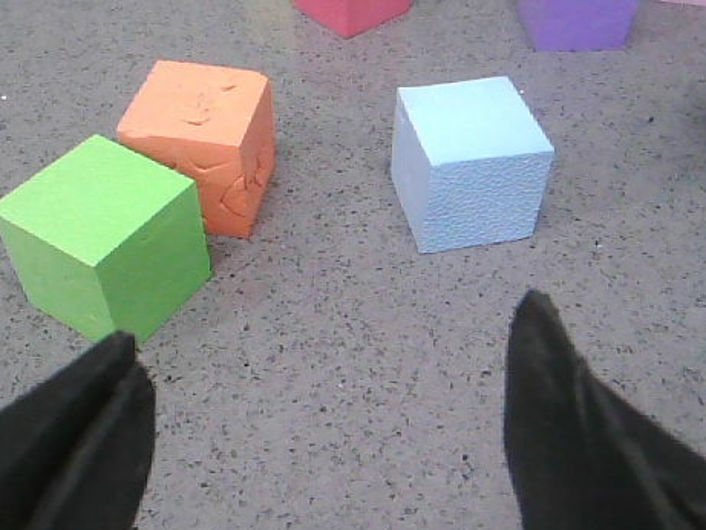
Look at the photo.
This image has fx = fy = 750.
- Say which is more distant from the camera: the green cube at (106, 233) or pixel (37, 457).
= green cube at (106, 233)
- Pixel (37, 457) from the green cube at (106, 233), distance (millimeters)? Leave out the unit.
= 232
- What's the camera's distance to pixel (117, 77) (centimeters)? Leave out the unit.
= 47.8
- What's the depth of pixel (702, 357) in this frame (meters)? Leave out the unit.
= 0.340
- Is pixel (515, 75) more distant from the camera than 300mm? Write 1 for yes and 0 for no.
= 1
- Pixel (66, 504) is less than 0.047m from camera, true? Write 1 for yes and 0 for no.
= 0
